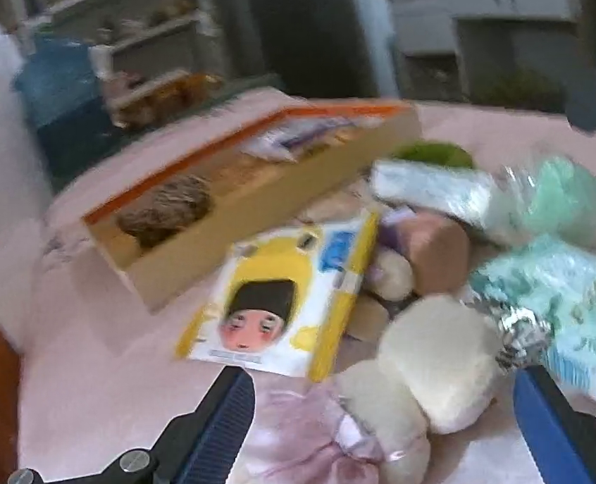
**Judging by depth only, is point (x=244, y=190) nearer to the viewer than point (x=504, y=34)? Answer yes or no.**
Yes.

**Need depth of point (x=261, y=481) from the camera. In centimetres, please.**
I'd estimate 12.0 centimetres.

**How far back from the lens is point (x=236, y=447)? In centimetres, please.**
10.1 centimetres from the camera.

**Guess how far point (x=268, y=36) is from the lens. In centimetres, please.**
Maybe 220.8 centimetres.

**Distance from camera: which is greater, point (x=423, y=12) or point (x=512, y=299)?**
Point (x=423, y=12), I'd say.

